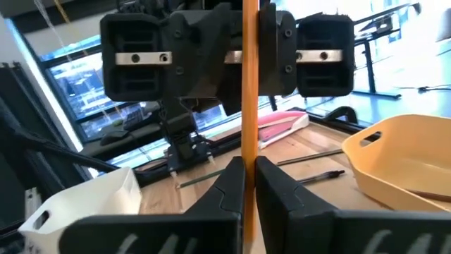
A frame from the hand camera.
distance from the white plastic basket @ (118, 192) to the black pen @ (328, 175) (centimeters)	39.8
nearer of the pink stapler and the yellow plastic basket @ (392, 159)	yellow plastic basket
